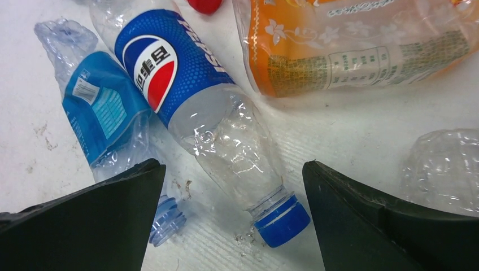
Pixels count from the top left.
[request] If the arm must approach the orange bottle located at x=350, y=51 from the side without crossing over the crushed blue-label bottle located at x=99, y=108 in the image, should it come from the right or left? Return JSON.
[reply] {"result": "right"}
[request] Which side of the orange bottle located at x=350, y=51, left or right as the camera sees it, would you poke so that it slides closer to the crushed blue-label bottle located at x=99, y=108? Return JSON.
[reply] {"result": "right"}
